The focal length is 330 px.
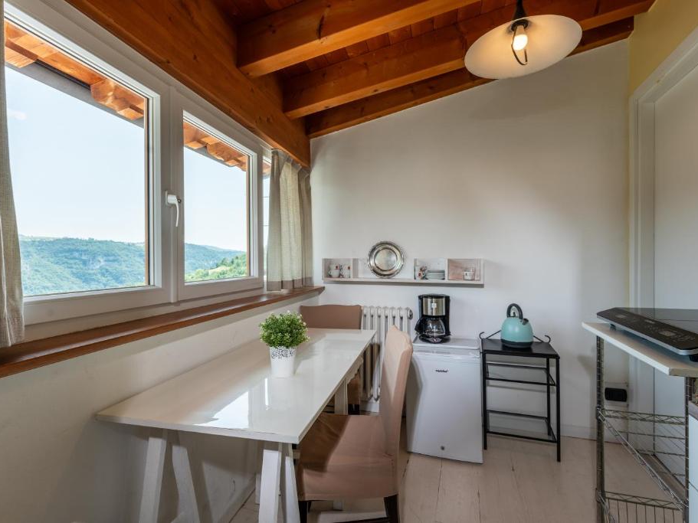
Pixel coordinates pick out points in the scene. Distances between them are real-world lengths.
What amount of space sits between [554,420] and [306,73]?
9.81 feet

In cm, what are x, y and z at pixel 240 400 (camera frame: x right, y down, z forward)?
(-36, 45, 107)

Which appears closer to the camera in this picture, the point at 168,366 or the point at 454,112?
the point at 168,366

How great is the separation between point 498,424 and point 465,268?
1.17 m

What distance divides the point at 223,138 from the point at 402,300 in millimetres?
1684

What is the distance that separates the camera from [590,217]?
7.34 ft

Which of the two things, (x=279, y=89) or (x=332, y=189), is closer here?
(x=279, y=89)

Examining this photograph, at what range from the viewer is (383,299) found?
263 centimetres

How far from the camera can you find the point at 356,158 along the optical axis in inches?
107

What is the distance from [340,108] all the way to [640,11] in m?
1.97

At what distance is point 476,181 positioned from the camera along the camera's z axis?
2.45m

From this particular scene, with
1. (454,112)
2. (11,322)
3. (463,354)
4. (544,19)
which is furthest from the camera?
(454,112)

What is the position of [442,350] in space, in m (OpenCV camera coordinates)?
(0.60, 0.57, 2.09)

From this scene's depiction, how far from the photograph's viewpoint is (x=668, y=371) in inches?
32.0

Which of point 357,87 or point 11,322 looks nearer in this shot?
point 11,322

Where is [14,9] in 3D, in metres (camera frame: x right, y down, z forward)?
(-0.94, -0.71, 0.92)

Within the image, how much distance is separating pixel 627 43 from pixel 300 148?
7.82ft

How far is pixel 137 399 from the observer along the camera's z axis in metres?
1.08

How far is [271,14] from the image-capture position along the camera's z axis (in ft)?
5.77

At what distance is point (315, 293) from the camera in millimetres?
2661

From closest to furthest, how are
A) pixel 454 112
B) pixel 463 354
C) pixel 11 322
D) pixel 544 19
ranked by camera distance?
pixel 11 322
pixel 544 19
pixel 463 354
pixel 454 112

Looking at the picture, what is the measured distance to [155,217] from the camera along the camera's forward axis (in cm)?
140

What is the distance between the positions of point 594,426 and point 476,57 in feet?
8.07
